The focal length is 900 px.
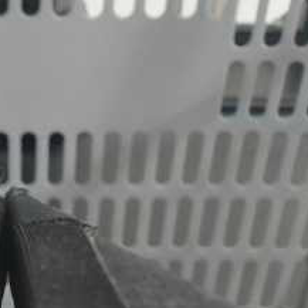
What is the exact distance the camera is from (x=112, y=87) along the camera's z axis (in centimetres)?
45.5

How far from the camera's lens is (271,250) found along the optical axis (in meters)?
0.557

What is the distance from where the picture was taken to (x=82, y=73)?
1.465 feet

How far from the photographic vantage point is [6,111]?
0.451 metres

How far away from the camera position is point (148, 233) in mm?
536

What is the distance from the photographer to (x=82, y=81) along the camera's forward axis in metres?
0.449

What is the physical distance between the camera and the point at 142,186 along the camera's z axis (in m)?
0.503

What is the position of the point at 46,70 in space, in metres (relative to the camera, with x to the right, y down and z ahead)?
(-0.053, -0.041, 0.442)

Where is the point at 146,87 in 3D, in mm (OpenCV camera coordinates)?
(-4, -33, 458)

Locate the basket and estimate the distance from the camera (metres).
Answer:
(155, 96), 0.462 metres

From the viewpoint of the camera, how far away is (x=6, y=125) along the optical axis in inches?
17.94
